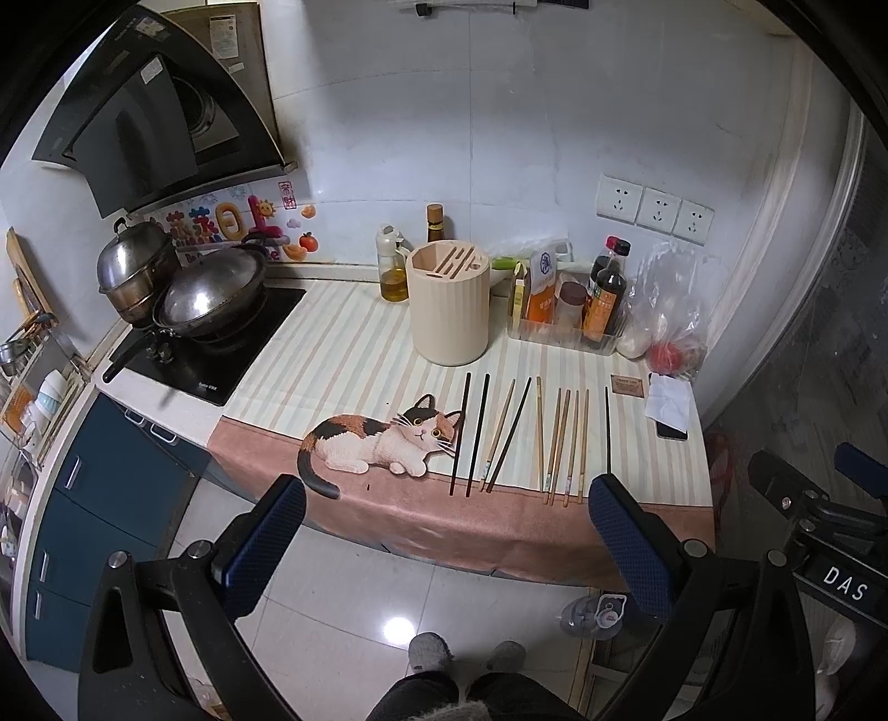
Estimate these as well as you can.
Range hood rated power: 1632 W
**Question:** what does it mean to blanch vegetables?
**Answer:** boil briefly, then chill in ice water

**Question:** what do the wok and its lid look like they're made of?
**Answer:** metal, probably steel

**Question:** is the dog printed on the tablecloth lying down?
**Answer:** It's lying down, but it's a calico cat, not a dog.

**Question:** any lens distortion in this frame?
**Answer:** yes, strong wide-angle fisheye with dark corners

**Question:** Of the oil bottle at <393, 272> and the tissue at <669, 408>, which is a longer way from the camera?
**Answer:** the oil bottle

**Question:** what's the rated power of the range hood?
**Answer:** The range hood is rated at 1632 W.

